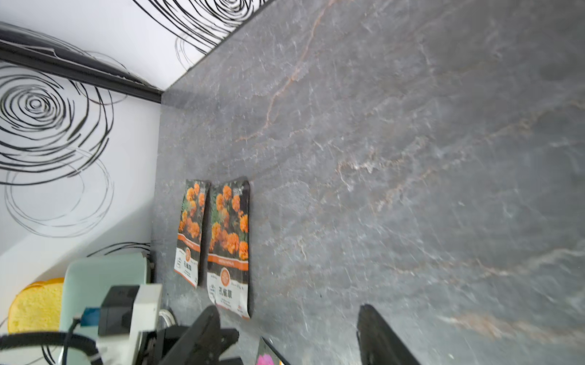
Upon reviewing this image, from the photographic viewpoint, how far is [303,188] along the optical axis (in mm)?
271

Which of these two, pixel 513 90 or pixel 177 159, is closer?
pixel 513 90

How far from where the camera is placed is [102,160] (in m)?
0.634

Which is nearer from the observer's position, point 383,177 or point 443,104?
point 443,104

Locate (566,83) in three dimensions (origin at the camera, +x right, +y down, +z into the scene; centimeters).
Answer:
(15.3, -5.2, 13.7)

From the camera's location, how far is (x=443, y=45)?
18.2 cm

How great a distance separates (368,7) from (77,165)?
0.719 metres

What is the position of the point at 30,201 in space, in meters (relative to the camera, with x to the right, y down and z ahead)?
(-0.591, 0.040, 0.544)

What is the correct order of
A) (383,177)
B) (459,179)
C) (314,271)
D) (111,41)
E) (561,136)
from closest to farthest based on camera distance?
(561,136) < (459,179) < (383,177) < (314,271) < (111,41)

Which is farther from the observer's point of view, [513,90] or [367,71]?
[367,71]

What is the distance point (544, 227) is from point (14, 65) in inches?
34.98

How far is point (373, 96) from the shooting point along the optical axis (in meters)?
0.219

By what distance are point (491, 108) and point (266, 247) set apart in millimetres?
252

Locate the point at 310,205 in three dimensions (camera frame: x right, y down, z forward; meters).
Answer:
(0.019, 0.023, 0.262)

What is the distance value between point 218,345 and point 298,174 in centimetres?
19.9

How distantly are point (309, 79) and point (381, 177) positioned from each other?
0.137 meters

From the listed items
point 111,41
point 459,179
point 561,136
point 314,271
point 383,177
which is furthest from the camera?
point 111,41

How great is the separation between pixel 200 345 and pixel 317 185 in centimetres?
19.5

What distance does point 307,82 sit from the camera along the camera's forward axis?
27.8cm

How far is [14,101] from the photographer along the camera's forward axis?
1.727 feet

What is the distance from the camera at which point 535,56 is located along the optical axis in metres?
0.146

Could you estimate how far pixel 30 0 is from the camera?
42.8cm

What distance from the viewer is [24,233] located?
53.7 cm
